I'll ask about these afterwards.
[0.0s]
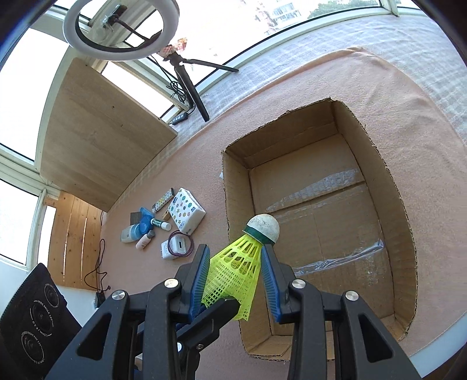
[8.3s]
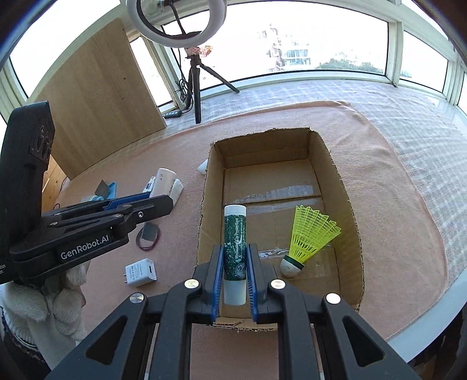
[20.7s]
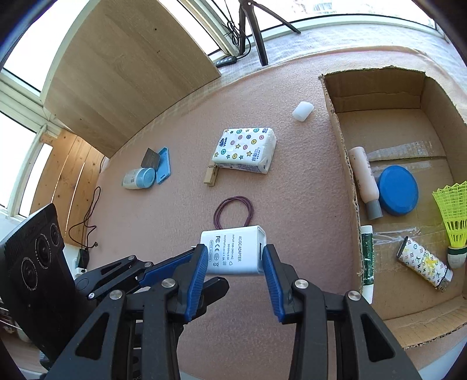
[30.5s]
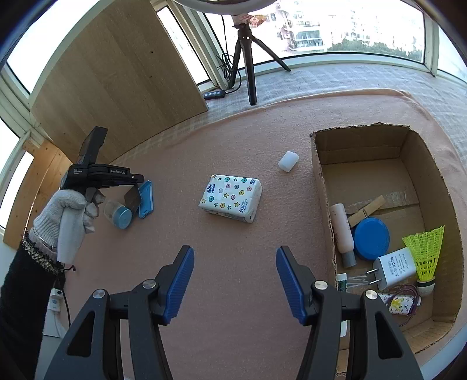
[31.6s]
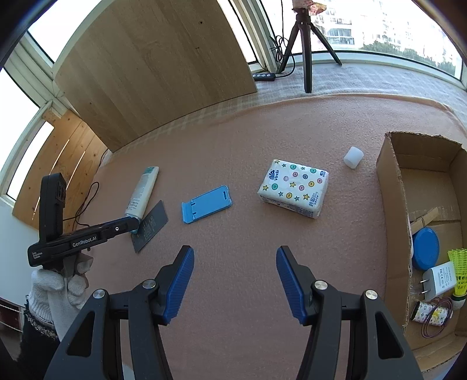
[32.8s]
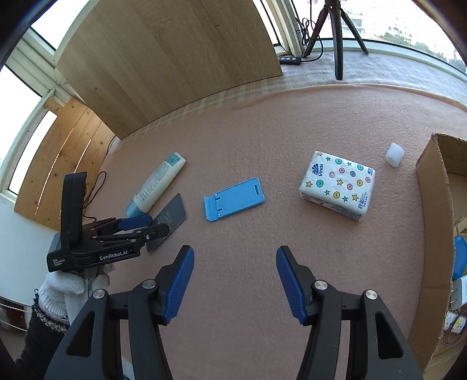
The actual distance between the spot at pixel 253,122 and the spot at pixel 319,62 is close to 23.6 centimeters.
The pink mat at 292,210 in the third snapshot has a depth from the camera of 18.4 centimeters.
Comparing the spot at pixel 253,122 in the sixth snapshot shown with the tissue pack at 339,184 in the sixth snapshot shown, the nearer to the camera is the tissue pack at 339,184 in the sixth snapshot shown.
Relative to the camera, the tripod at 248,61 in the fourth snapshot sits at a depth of 29.1 centimeters.
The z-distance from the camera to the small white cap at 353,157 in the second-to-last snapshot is 19.4 centimeters.
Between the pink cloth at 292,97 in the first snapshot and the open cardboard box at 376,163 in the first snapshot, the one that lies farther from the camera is the pink cloth.
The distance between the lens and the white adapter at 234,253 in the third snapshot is 11.5 centimeters.
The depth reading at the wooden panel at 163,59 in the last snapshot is 27.6 centimeters.
